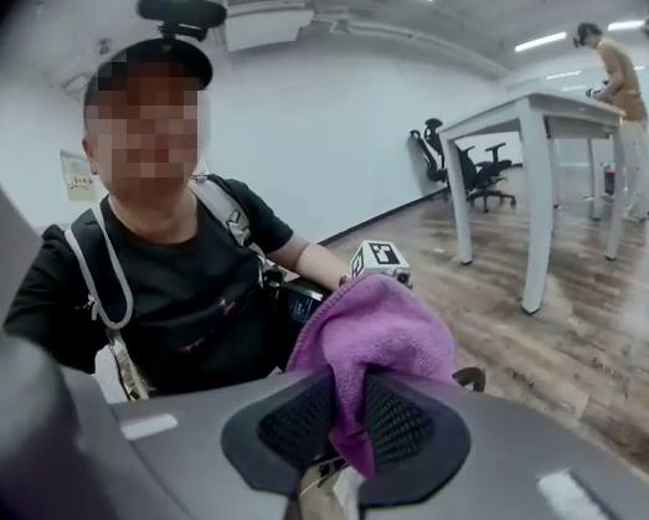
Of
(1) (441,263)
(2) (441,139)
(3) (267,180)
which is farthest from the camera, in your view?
(3) (267,180)

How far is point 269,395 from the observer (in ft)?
0.212

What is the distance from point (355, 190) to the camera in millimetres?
2506

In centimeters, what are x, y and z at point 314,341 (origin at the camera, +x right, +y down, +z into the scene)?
(-0.7, 5.0, 10.8)

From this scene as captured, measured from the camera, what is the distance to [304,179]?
7.574ft

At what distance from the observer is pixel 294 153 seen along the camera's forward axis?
2.210 meters

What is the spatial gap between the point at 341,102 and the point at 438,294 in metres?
2.748

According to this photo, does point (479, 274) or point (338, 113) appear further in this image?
point (338, 113)

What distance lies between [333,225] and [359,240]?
0.500 m

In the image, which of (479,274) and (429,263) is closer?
(479,274)

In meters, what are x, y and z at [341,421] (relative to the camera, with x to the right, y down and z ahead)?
(0.008, 0.098, 0.090)

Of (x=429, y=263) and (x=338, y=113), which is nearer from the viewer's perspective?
(x=429, y=263)

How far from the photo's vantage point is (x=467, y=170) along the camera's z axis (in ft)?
4.719

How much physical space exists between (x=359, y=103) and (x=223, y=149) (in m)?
1.898

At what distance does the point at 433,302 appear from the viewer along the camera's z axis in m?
0.776

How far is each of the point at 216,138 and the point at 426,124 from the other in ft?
7.652

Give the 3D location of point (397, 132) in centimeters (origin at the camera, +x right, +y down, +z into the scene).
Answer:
(105.7, -199.4, 245.9)

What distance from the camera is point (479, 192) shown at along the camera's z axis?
162.5cm

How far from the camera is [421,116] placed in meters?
2.481

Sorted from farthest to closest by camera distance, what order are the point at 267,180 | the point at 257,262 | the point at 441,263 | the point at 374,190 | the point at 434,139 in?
the point at 374,190 → the point at 267,180 → the point at 434,139 → the point at 441,263 → the point at 257,262

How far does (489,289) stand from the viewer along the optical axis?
65.8 centimetres

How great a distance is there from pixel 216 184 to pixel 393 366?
43.9cm

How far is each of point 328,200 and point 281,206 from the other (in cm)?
61.2
